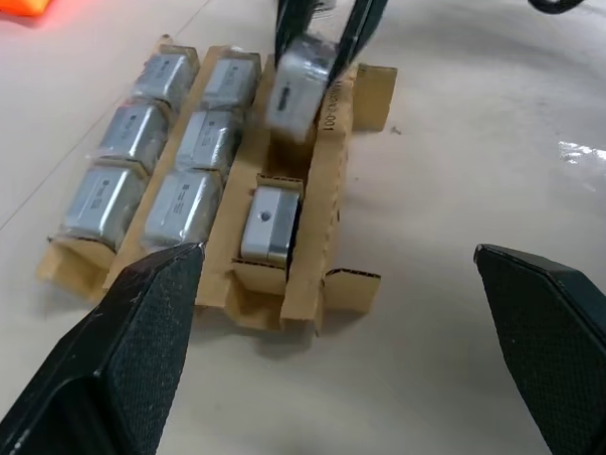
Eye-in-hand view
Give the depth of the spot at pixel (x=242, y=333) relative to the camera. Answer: 20.4 cm
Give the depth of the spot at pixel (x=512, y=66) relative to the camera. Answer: 30.8 cm
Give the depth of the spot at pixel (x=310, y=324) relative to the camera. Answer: 20.6 cm
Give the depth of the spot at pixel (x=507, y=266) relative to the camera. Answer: 8.8 cm
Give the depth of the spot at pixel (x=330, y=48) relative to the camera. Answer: 19.1 cm
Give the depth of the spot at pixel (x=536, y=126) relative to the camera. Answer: 27.7 cm
